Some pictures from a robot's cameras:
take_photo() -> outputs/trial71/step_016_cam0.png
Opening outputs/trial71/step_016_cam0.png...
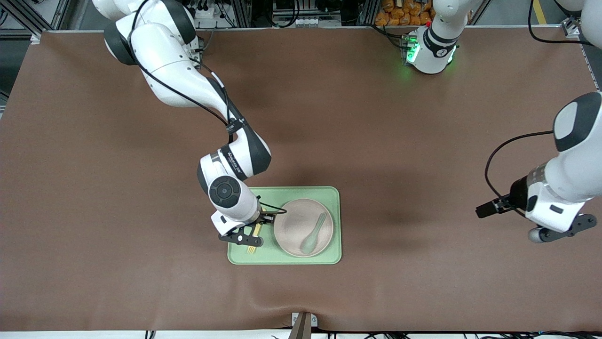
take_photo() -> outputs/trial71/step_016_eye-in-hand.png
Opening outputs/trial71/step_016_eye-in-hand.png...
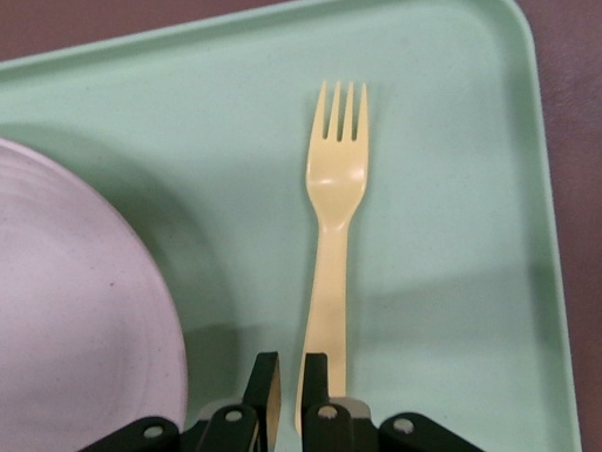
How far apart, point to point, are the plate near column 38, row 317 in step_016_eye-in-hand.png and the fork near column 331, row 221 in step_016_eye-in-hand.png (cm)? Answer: Around 14.1 centimeters.
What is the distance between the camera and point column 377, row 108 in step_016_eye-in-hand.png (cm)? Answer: Roughly 18.8 centimeters from the viewpoint.
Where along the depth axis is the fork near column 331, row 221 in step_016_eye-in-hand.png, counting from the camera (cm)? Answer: The camera is 19.1 centimeters from the fork near column 331, row 221 in step_016_eye-in-hand.png.
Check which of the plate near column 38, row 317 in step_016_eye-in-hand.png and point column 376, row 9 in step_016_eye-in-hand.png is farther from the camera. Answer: My answer is the plate near column 38, row 317 in step_016_eye-in-hand.png.
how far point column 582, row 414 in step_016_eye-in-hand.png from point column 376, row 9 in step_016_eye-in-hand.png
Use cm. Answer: ~20.3 centimeters
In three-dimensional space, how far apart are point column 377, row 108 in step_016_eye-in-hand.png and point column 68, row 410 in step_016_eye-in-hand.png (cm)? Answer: That's roughly 19.7 centimeters.
